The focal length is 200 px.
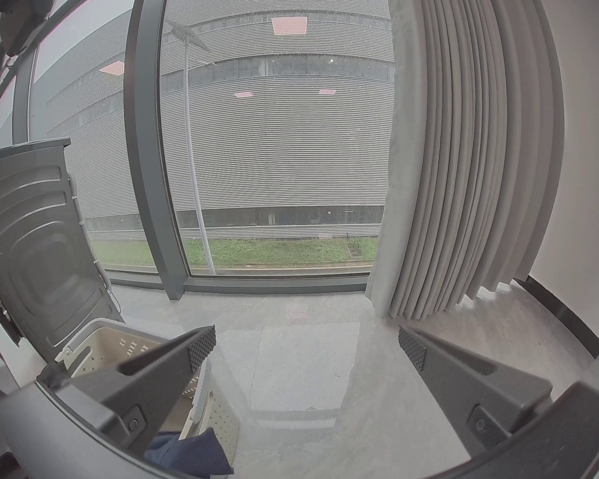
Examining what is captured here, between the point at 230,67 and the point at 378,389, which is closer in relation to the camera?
the point at 378,389

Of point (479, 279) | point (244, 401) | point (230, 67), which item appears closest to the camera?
point (244, 401)

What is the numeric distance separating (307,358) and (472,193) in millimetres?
838

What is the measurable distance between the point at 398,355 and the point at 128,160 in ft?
4.293

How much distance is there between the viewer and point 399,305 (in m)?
0.748

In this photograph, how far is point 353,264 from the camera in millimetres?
1023

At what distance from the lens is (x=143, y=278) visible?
100.8 cm

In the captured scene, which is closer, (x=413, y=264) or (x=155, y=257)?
(x=413, y=264)

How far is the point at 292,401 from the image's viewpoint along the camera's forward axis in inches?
20.24

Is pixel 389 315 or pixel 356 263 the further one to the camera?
pixel 356 263

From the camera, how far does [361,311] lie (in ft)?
2.834

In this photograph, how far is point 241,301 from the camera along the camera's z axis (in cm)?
94.2

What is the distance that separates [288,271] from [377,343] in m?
0.553

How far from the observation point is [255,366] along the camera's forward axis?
62.8 cm

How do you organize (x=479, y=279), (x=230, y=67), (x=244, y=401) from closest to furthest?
(x=244, y=401) < (x=230, y=67) < (x=479, y=279)

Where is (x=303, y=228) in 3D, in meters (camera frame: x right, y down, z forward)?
(0.020, -0.053, 0.930)

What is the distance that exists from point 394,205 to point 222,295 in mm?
907

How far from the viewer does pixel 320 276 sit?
3.437 ft

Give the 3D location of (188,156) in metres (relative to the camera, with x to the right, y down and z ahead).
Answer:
(-0.504, -0.371, 0.777)

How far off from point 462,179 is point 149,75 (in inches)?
50.61

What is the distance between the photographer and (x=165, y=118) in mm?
696

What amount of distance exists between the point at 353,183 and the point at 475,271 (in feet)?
2.369

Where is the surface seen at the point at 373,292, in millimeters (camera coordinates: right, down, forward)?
(326, 238, 831)
